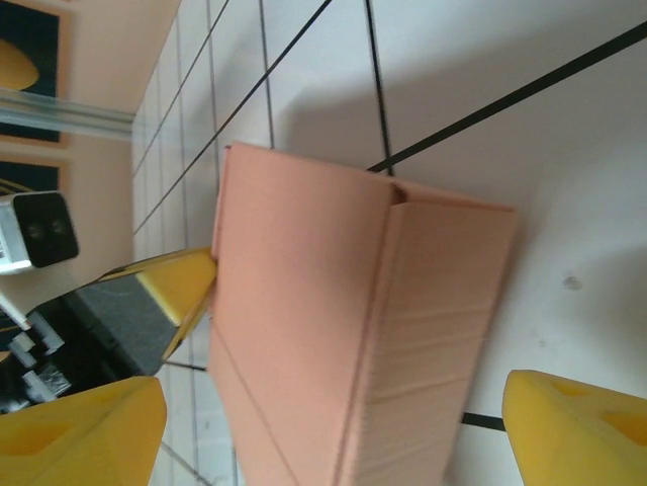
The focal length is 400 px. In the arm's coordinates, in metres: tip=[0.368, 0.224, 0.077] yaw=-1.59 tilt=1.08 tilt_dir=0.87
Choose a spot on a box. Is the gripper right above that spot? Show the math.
Box: at (302, 284)
Going straight down, the gripper lands at: (396, 383)
Error right in the picture ≈ -0.035 m
Error up in the picture ≈ 0.027 m
Picture right, in the arm's axes = (cos(yaw), sin(yaw)) = (cos(-1.59), sin(-1.59)) = (-0.019, -1.000)
Picture up, in the arm's axes = (-sin(yaw), cos(yaw)) = (1.000, -0.019)
Move = error right × picture right + error up × picture up = -0.035 × (-0.019, -1.000) + 0.027 × (1.000, -0.019) = (0.028, 0.034) m
Goal = tip + move = (0.368, 0.224) + (0.028, 0.034) = (0.396, 0.258) m
Distance to move = √(0.028² + 0.034²) = 0.044 m
Lined up (within 0.02 m)? 0.044 ≥ 0.02, so no
